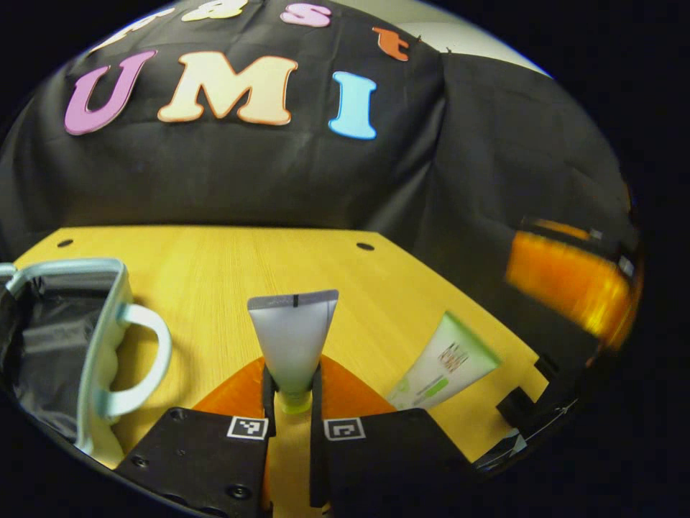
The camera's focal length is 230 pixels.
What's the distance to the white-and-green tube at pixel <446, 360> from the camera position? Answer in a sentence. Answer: I'd estimate 0.133 metres.
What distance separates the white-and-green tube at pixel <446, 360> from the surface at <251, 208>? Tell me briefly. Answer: Approximately 0.618 metres.
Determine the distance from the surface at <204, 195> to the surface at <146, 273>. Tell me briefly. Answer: approx 0.310 metres
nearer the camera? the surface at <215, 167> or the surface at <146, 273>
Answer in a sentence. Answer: The closer one is the surface at <146, 273>.
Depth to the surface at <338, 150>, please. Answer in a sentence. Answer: I'd say 0.605 metres.
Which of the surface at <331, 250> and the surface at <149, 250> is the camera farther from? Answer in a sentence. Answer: The surface at <331, 250>, it's more distant.
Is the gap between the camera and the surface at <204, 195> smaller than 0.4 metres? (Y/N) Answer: N.
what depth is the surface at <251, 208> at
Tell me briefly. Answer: Looks like 0.595 metres.
